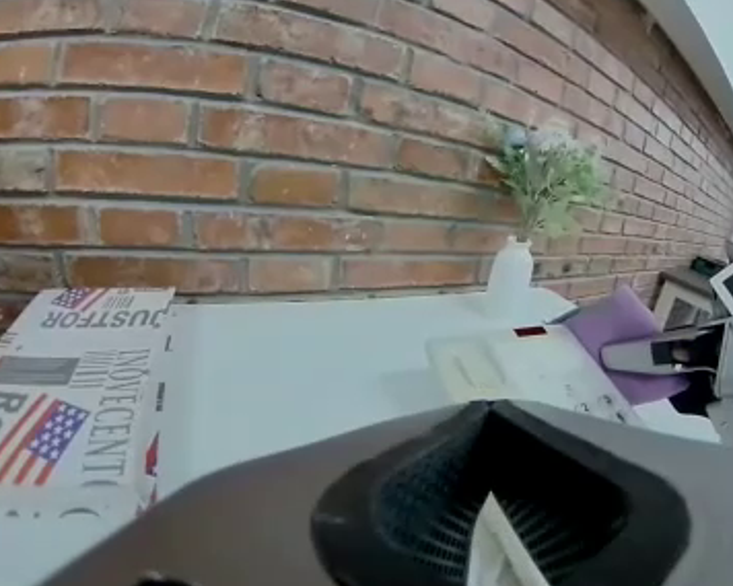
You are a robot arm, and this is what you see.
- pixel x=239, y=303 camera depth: 43.3 centimetres
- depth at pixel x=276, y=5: 28.6 centimetres
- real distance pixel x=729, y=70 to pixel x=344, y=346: 116.9 centimetres
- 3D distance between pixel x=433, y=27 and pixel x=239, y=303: 45.0 centimetres
